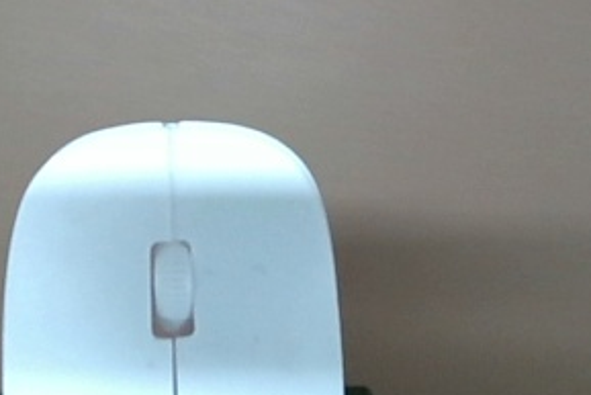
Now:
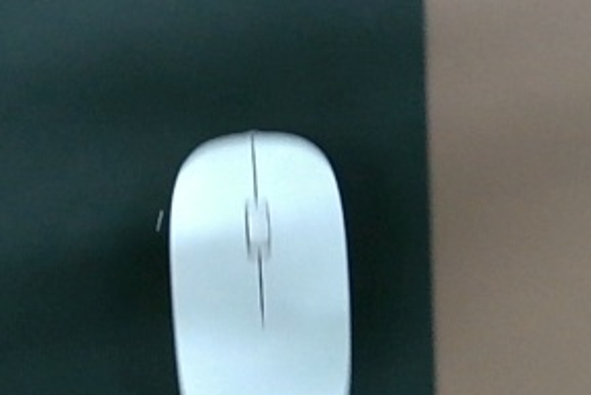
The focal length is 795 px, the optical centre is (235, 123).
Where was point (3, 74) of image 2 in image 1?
out of view
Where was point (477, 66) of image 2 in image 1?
out of view
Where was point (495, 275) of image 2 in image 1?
out of view
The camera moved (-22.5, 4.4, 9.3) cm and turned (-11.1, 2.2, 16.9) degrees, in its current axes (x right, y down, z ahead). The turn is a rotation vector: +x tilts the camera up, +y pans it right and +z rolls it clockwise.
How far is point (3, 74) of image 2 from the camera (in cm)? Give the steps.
In image 1: out of view, so can't triangulate
Depth ~ 25.8 cm
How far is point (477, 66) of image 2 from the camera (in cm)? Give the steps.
In image 1: out of view, so can't triangulate
Depth ~ 26.4 cm
